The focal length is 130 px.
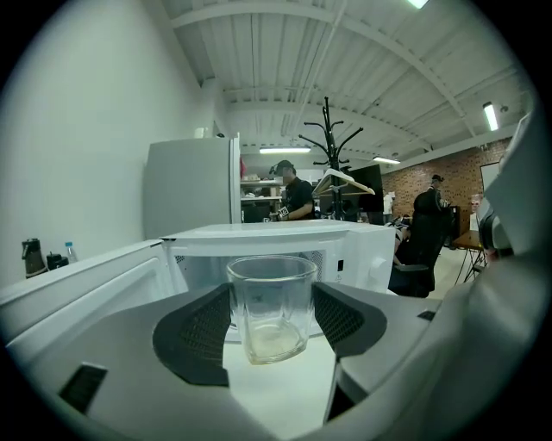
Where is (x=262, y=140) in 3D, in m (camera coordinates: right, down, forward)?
(-0.336, -2.184, 3.278)

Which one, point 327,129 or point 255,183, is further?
point 255,183

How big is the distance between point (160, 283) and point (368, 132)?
4.131 metres

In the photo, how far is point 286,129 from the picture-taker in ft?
9.040

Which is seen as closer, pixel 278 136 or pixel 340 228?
pixel 340 228

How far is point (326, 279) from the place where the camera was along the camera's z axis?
0.720ft

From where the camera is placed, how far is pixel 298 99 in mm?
1781

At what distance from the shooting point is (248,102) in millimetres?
1775

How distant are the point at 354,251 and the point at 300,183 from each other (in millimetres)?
1195

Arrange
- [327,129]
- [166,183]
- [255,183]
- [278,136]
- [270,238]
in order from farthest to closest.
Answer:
[255,183] → [278,136] → [327,129] → [166,183] → [270,238]

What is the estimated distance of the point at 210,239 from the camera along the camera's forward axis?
205mm

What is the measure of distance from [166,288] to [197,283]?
0.396ft

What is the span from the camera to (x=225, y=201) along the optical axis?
25.41 inches

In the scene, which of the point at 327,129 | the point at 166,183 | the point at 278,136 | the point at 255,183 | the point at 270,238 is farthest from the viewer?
the point at 255,183

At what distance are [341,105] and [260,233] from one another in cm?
301.5

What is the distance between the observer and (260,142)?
3371 mm

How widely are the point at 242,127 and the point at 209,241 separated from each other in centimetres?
325.5

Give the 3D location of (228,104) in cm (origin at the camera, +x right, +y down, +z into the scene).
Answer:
(-78.5, -197.9, 173.6)

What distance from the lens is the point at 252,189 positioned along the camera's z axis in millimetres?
3865

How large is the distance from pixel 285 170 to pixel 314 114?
5.918 feet

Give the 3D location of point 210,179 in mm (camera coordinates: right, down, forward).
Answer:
(-336, -208, 621)

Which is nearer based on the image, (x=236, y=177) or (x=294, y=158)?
(x=236, y=177)

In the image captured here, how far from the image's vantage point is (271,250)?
0.702ft
